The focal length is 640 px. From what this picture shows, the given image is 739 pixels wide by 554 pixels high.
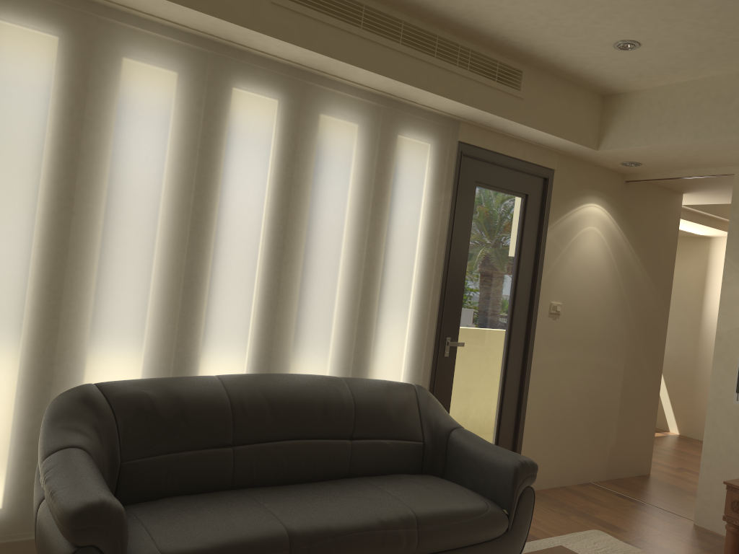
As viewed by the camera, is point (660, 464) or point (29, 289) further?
point (660, 464)

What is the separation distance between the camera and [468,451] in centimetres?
355

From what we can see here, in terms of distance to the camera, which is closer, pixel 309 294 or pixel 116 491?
pixel 116 491

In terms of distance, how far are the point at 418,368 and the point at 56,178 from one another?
7.88 feet

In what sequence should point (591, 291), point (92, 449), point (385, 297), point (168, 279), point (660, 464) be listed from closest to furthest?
point (92, 449) < point (168, 279) < point (385, 297) < point (591, 291) < point (660, 464)

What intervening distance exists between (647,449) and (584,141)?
302 cm

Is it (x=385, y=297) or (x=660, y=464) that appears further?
(x=660, y=464)

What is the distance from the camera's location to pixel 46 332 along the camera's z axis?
2907 millimetres

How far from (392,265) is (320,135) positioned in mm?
919

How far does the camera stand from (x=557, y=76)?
4.35 m

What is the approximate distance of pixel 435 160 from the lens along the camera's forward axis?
13.6ft

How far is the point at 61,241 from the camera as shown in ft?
9.57

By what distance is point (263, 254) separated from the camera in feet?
11.5

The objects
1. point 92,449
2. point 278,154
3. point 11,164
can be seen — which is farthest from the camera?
point 278,154

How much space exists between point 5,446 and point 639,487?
4.77 metres

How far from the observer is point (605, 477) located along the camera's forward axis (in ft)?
18.0

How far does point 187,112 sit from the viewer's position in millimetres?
3210

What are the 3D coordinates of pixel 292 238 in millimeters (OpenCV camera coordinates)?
(-431, -217, 3593)

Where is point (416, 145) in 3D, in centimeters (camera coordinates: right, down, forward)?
(30, -83, 406)

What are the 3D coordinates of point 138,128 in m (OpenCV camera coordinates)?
(-1.11, -0.72, 3.08)

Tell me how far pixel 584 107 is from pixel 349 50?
1987mm

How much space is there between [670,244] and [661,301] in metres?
0.53

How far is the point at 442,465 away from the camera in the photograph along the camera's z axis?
3.67 meters
